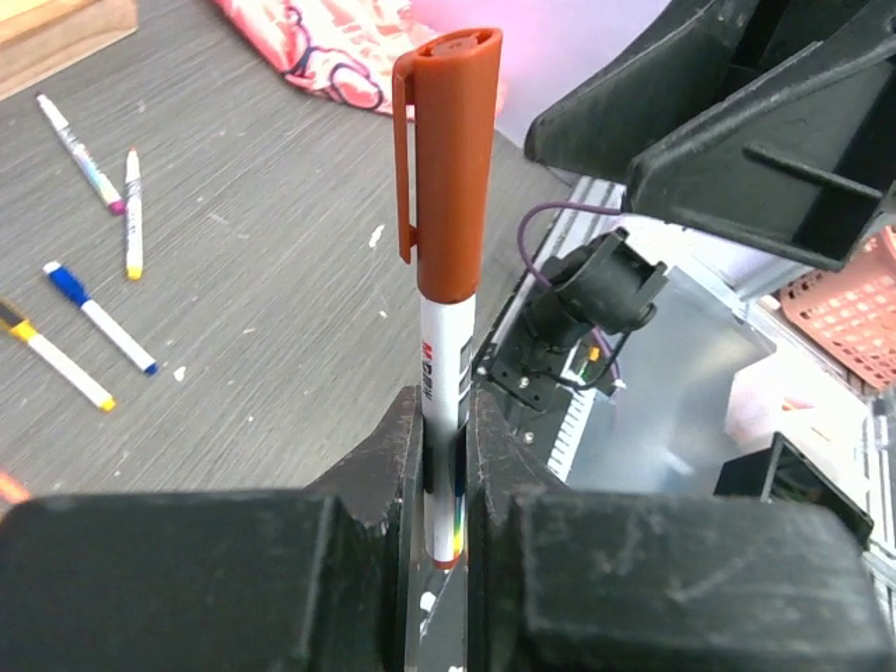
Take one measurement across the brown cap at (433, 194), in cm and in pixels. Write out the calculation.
Actual span ≈ 4.2 cm
Edges: (424, 295), (449, 33)
Span in the image = √((449 − 424)² + (295 − 33)²) = 263 px
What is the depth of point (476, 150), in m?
0.080
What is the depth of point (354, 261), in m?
0.536
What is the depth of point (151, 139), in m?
0.498
